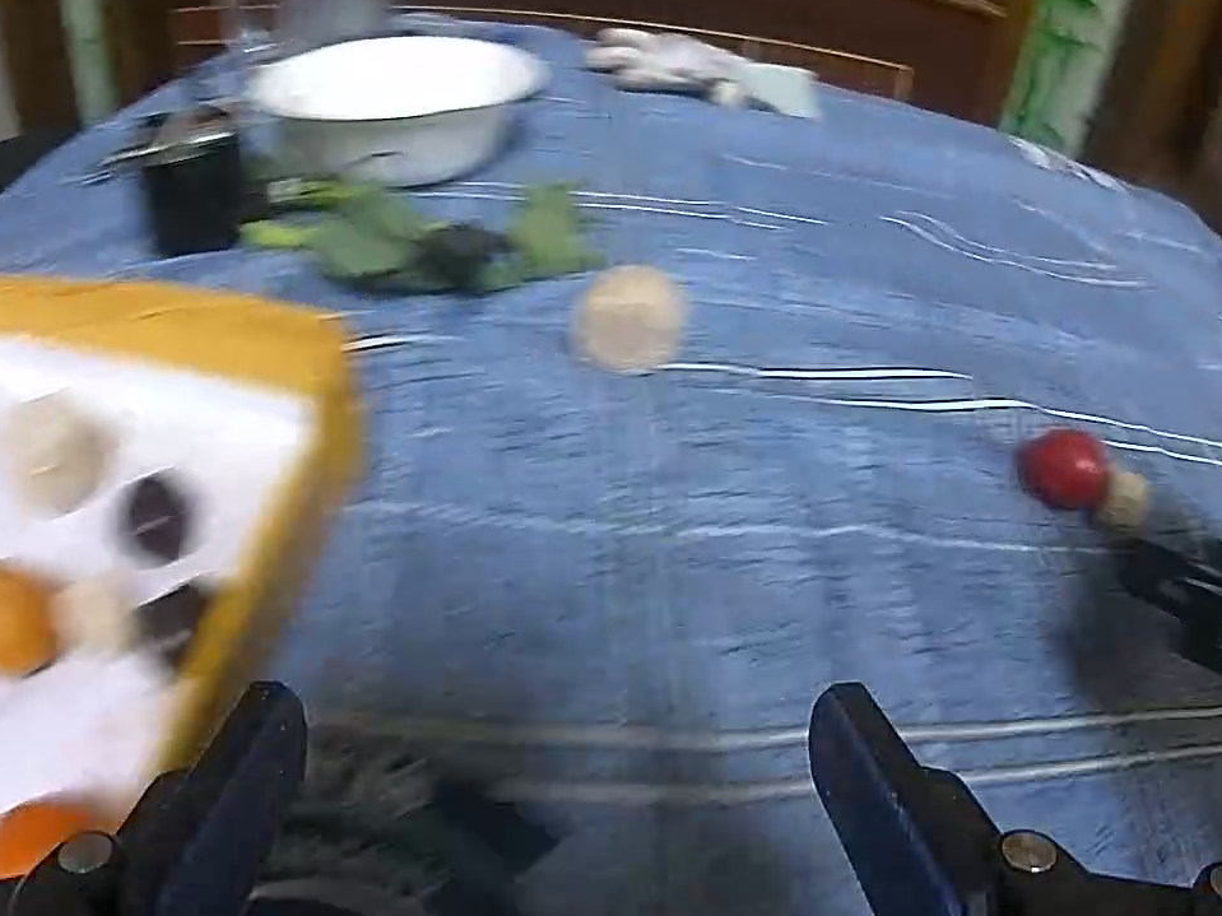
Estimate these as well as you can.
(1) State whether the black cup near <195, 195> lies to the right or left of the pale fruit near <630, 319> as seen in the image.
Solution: left
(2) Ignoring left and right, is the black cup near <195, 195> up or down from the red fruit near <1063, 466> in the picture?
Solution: up
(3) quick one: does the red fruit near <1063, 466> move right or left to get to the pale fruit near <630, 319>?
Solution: left
